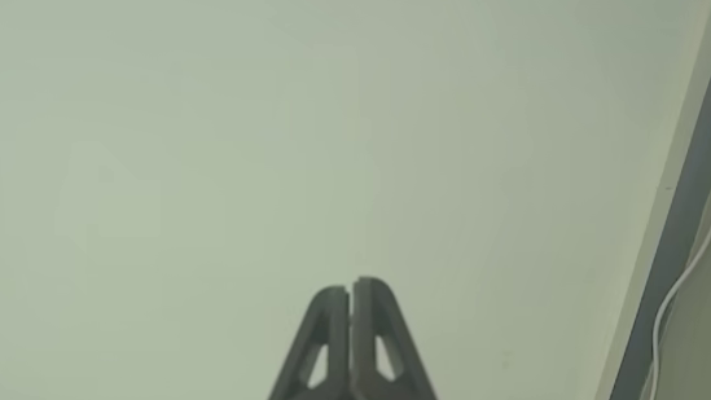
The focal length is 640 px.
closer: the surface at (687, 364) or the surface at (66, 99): surface at (66, 99)
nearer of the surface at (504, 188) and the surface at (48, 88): surface at (48, 88)
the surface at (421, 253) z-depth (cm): 77
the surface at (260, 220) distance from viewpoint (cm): 72
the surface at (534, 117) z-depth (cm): 72
